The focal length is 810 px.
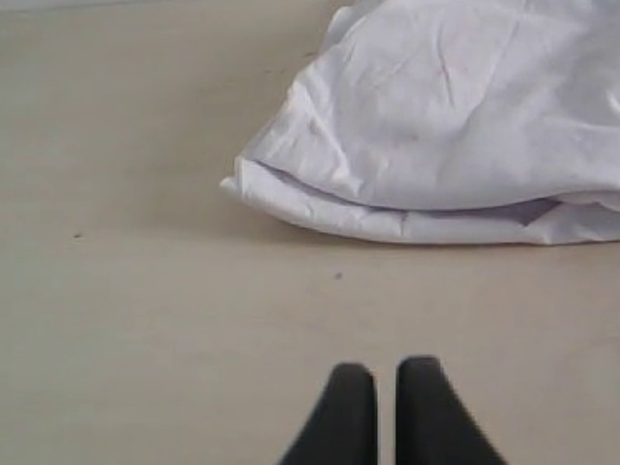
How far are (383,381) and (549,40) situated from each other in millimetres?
379

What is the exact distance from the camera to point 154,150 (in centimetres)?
53.9

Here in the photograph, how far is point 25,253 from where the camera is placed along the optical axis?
1.568 feet

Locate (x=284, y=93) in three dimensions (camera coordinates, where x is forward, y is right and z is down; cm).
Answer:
(56.3, -1.8, -9.7)

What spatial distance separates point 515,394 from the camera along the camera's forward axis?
1.047 ft

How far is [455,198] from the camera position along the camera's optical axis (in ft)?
1.283

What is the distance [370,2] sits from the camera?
494 mm

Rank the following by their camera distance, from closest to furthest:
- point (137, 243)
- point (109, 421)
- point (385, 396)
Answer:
point (385, 396), point (109, 421), point (137, 243)

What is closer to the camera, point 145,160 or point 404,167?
point 404,167

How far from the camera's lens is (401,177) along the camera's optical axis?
41.2cm

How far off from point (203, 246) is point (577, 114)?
0.678 feet

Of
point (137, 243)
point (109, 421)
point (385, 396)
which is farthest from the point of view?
point (137, 243)

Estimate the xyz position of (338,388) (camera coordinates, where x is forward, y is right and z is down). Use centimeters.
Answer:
(10.5, 0.4, 2.0)

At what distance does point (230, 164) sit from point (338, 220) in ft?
0.383

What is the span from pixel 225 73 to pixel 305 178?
207mm

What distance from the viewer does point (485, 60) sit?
43.6cm

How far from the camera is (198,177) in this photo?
501 millimetres

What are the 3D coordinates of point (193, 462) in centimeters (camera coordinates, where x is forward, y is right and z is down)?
(33.3, -4.6, 9.1)

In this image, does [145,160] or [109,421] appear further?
[145,160]

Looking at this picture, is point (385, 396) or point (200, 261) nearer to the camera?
point (385, 396)

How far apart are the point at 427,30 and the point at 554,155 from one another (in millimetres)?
124

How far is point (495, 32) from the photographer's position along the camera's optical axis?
44.8 centimetres

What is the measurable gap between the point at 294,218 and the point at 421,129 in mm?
82
